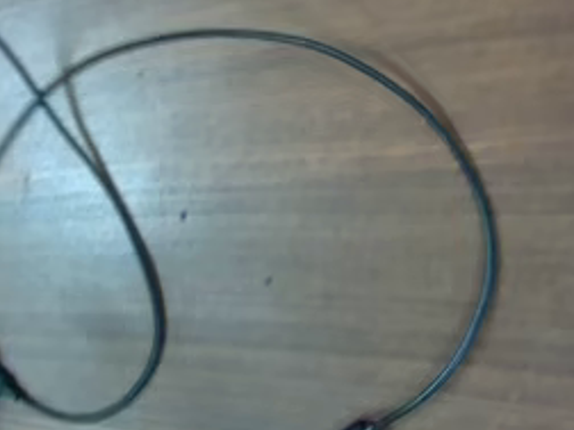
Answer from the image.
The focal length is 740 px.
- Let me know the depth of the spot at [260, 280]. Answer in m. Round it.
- About 0.35 meters.
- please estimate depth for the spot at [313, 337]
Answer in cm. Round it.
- About 35 centimeters.
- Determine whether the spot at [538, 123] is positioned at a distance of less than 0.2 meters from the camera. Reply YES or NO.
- NO.
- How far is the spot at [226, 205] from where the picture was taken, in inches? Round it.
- About 14 inches.
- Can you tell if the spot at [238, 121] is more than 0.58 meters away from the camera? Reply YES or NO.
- NO.
